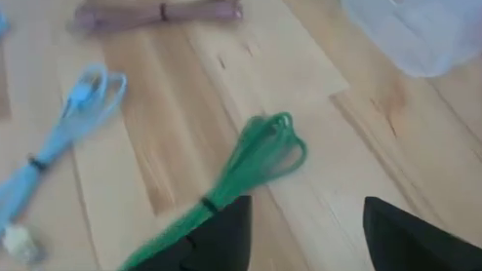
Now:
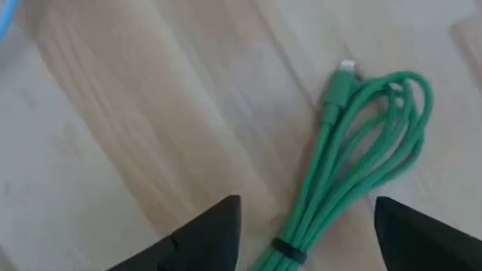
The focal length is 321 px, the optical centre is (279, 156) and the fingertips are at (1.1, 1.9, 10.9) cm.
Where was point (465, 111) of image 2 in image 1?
[340, 138]
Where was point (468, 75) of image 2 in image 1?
[342, 119]
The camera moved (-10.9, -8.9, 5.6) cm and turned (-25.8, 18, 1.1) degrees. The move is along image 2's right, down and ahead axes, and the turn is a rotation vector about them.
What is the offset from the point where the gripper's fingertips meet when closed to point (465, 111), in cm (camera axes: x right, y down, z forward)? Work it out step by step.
In image 1: (340, 138)
Lens distortion: small
Without the rotation = (340, 138) rotated by (25.8, -18, -1.1) degrees = (236, -23)
Shift in x = 236 - 465 = -229 px
Pixels from centre = 236 - 279 = -43 px
Depth = (focal length * move right - pixels from centre * move ahead) / shift = (321 * (-10.9) - (-43) * 5.6) / (-229) = (-3498.9 - (-240.8)) / (-229) = -3258.1 / (-229) = 14.2 cm
Right of the camera = (x - centre x) * depth / focal length = (465 - 279) * 14.2 / 321 = 8.2 cm
Down from the camera = (y - centre y) * depth / focal length = (111 - 156) * 14.2 / 321 = -2.0 cm
Offset = (right, down, depth) - fingertips = (8.2, -2.0, 14.2) - (1.1, 1.9, 10.9) = (7.1, -3.9, 3.3) cm
Between the fingers? no
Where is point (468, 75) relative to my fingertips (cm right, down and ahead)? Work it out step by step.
In image 1: (342, 119)
Lens distortion: small
Without the rotation = (342, 119) rotated by (25.8, -18, -1.1) degrees = (238, -48)
Shift in x = 238 - 468 = -230 px
Pixels from centre = 238 - 279 = -41 px
Depth = (focal length * move right - pixels from centre * move ahead) / shift = (321 * (-10.9) - (-41) * 5.6) / (-230) = (-3498.9 - (-229.6)) / (-230) = -3269.3 / (-230) = 14.2 cm
Right of the camera = (x - centre x) * depth / focal length = (468 - 279) * 14.2 / 321 = 8.4 cm
Down from the camera = (y - centre y) * depth / focal length = (75 - 156) * 14.2 / 321 = -3.6 cm
Offset = (right, down, depth) - fingertips = (8.4, -3.6, 14.2) - (1.1, 1.9, 10.9) = (7.3, -5.5, 3.3) cm
Between the fingers? no
